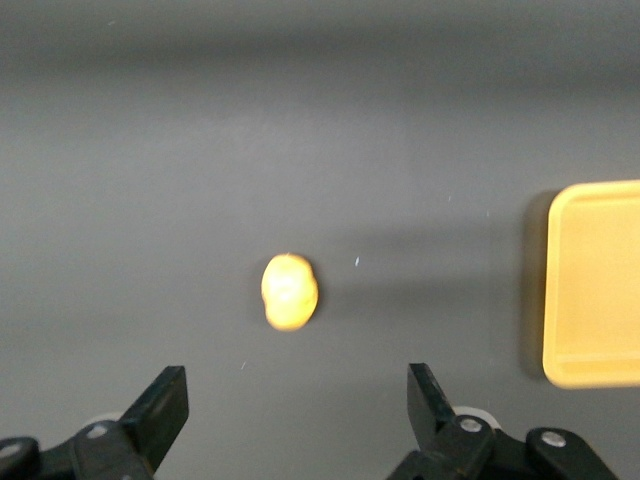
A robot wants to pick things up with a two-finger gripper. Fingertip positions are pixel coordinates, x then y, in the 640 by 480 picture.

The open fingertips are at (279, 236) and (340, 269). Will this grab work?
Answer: No

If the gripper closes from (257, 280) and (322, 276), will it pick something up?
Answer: Yes

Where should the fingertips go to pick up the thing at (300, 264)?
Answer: [[258, 292], [324, 288]]

